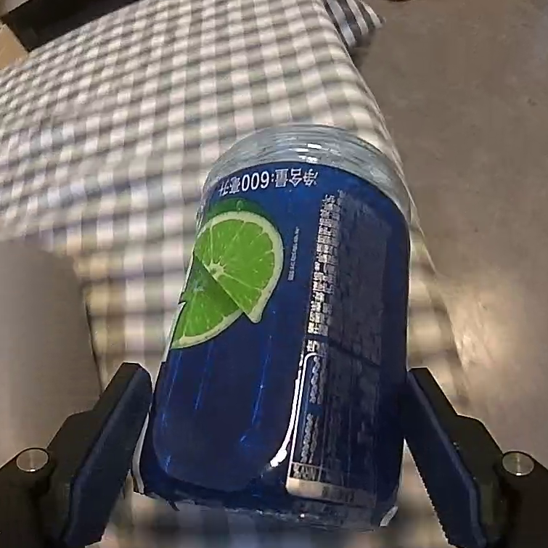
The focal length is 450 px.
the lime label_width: 2.4 inches
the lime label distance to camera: 3.8 inches
